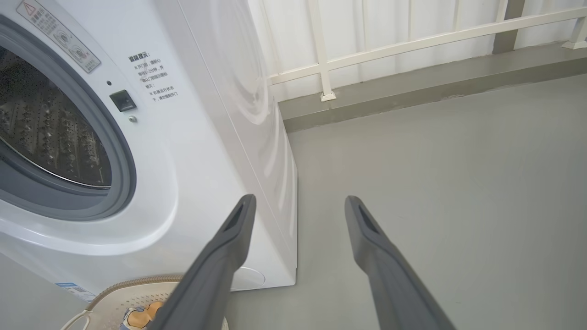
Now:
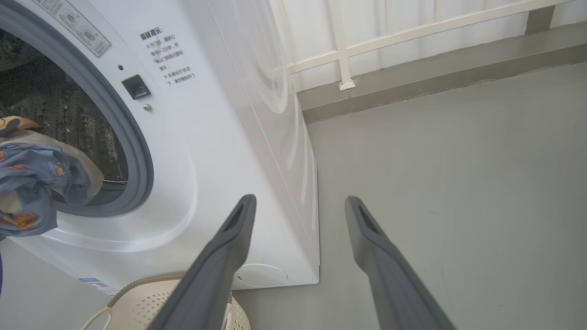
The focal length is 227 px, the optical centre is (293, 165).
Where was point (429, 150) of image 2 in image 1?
[401, 159]
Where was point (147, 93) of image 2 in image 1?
[133, 106]
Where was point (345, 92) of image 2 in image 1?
[326, 103]
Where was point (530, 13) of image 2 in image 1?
[496, 35]
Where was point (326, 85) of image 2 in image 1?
[309, 96]
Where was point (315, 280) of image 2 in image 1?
[292, 282]
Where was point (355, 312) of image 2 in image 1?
[327, 311]
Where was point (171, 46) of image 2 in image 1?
[157, 68]
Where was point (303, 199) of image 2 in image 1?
[280, 204]
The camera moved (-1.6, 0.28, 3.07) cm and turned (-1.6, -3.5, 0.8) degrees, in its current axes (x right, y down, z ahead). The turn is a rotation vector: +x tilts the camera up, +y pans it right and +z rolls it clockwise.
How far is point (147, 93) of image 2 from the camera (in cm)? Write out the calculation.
Match in image 1: (133, 106)
Lens distortion: small
Corrected for the turn = (133, 106) rotated by (1.6, 3.5, -0.8) degrees = (151, 104)
Disparity in y = 104 - 93 = 11 px
Pixels from centre = 104 - 165 = -61 px
Depth = (focal length × move down - pixels from centre × move ahead) / disparity = (227 × 0.28 - (-61) × 3.07) / 11 = (63.56 - (-187.27)) / 11 = 250.83 / 11 = 22.8 cm
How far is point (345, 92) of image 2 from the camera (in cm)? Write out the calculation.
Match in image 1: (326, 103)
Lens distortion: small
Corrected for the turn = (326, 103) rotated by (1.6, 3.5, -0.8) degrees = (340, 95)
Disparity in x = 340 - 345 = -5 px, too small to triangulate
Estimated depth ≈ 101.7 cm
